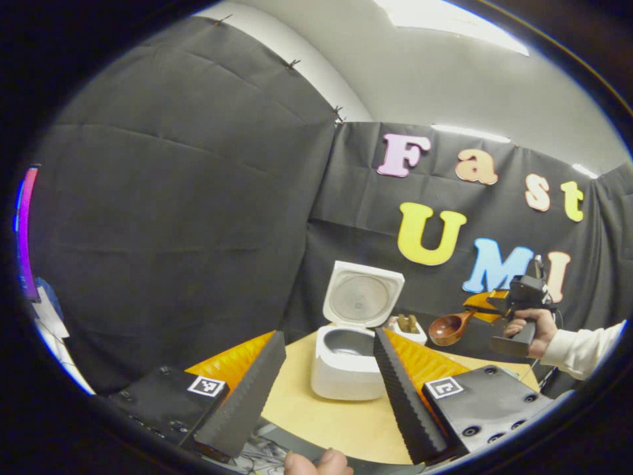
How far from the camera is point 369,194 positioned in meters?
1.22

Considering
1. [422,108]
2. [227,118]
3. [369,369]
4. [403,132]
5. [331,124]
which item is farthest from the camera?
[422,108]

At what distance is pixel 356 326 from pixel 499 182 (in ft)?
3.79

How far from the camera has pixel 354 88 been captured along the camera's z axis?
2.51 metres

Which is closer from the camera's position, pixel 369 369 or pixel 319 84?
pixel 369 369

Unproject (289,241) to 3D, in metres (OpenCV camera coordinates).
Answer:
(-0.160, 0.028, 1.217)

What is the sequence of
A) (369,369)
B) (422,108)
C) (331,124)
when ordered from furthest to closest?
(422,108) > (331,124) > (369,369)

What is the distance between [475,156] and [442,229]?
0.59 metres

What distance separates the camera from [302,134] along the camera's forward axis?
1.15m

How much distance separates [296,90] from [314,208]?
0.90 metres

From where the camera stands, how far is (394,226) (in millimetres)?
1109

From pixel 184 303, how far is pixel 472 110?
146.38 inches

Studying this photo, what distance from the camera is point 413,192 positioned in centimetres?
109.4

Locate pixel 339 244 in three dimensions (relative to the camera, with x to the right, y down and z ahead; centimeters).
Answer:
(13.4, 4.7, 124.1)

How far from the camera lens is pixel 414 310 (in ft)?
3.27

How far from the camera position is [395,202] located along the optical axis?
1.13 meters

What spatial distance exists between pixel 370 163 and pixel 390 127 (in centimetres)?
39.7

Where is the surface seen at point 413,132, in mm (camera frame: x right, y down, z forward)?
(646, -829, 1169)

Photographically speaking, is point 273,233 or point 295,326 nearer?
point 273,233

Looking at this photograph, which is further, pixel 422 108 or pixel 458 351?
pixel 422 108

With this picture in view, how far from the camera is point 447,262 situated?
0.94 meters

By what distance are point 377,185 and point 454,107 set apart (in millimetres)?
2460

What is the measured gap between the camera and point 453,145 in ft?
3.30
